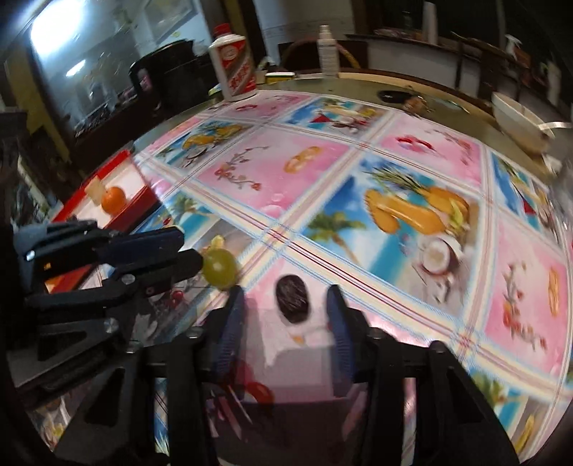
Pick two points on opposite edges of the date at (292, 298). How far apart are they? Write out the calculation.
Actual size ≈ 1.8 cm
Opposite edges: (276, 302), (308, 296)
Apparent size = √((308 − 276)² + (302 − 296)²) = 33 px
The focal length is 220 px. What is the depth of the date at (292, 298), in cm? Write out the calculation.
Distance = focal length × actual size / apparent size = 220 × 1.8 / 33 = 12.0 cm
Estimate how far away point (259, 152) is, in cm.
23.9
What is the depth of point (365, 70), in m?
0.54
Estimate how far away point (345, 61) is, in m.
1.09
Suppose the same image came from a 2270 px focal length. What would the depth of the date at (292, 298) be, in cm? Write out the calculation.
Distance = focal length × actual size / apparent size = 2270 × 1.8 / 33 = 123.8 cm
